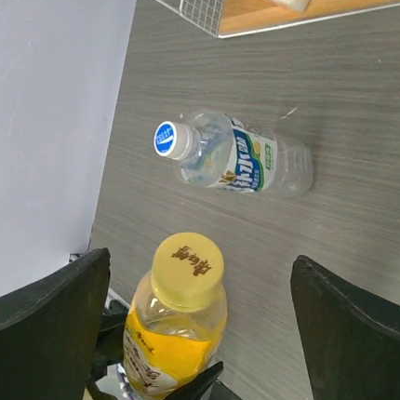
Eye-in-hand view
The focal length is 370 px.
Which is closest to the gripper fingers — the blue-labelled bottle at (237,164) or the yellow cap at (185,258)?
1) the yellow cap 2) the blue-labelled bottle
1
